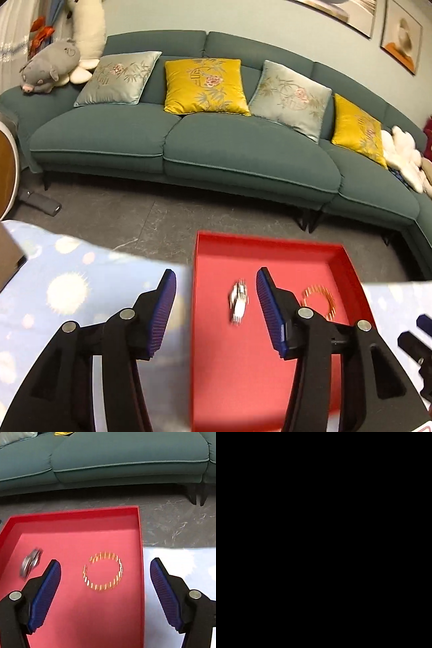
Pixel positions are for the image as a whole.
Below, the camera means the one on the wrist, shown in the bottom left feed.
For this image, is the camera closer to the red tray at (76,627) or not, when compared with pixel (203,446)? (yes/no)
Yes.
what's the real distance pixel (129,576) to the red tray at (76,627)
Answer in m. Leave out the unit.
0.099
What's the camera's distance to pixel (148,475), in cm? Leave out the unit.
67.1
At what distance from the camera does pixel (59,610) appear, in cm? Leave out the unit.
21.4
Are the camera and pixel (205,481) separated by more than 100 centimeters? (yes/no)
No.
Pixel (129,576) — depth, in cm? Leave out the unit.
23.2
